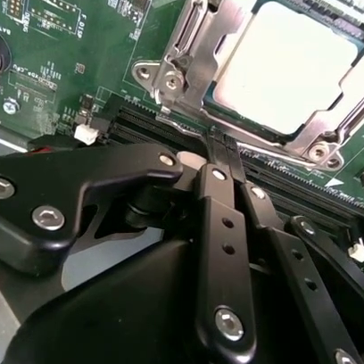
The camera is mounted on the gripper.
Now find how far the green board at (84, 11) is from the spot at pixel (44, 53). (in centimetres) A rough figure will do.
3 cm
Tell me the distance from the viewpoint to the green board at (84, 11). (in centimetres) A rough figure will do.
13 cm
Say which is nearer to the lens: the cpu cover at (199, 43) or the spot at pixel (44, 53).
The cpu cover at (199, 43)
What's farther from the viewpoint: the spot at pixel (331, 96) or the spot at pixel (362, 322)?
The spot at pixel (331, 96)
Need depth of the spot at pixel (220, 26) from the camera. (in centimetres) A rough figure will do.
12 cm
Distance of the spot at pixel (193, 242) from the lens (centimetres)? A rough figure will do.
9 cm
